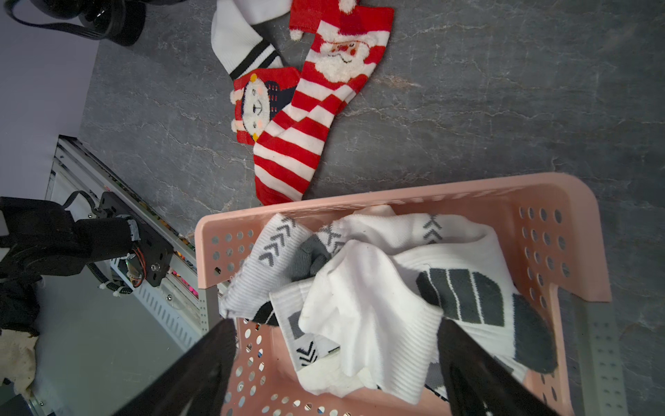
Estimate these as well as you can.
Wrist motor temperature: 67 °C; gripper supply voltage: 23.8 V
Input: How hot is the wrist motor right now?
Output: The wrist motor is at 67 °C.
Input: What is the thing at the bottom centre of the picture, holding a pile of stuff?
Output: A pink plastic basket
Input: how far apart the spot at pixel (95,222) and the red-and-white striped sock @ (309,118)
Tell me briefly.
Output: It's about 36.3cm.
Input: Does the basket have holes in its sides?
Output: Yes, its sides are dotted with holes.
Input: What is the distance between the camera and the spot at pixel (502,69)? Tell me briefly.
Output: The spot at pixel (502,69) sits about 20.6cm away.
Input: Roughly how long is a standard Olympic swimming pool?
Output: An Olympic swimming pool is 50 metres long.
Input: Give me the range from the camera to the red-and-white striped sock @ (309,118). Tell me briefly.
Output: Looks like 25.3cm.
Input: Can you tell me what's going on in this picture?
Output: A pink plastic basket holding white and grey socks sits on a dark grey surface, with colourful Christmas-style socks lying beyond it and robot hardware at the left.
